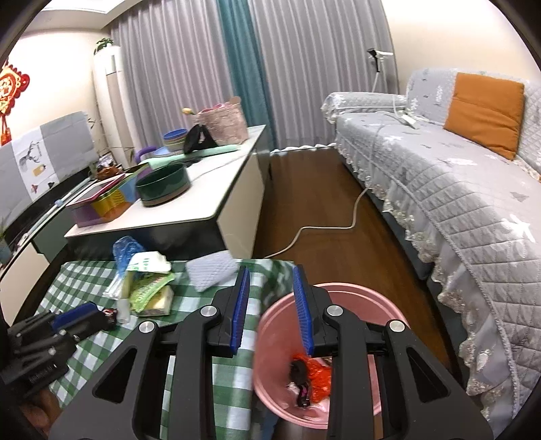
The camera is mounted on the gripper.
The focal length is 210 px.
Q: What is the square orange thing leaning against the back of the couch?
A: It is an orange cushion.
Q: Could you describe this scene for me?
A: This is a furnished room with a dark wooden floor, grey curtains and a couch under a quilted, lace-edged cover. A table with a green checked cloth holds some small items, and a pink tub sits beside it. Dark gripper fingers stick up in the foreground, with a white-topped counter further back.
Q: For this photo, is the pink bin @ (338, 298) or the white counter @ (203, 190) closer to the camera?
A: The pink bin.
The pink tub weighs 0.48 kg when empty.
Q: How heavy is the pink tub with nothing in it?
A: 0.48 kg
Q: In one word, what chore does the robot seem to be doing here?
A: Tidying
